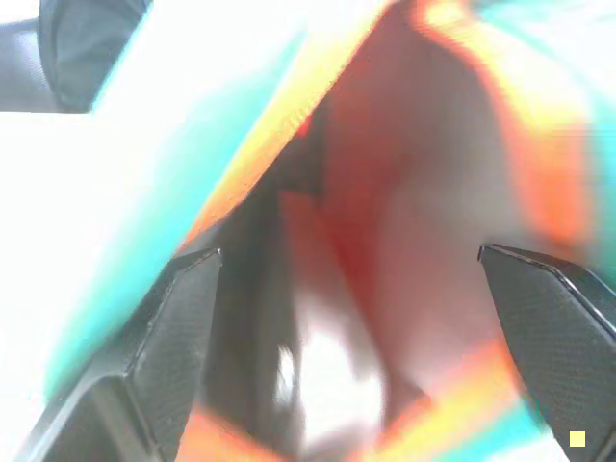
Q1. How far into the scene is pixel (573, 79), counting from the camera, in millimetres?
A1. 79 mm.

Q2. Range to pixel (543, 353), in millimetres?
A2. 79 mm.

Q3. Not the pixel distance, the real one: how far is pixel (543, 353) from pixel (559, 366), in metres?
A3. 0.005 m.

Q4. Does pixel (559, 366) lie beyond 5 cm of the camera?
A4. Yes.

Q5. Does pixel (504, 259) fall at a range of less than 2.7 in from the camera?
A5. No.

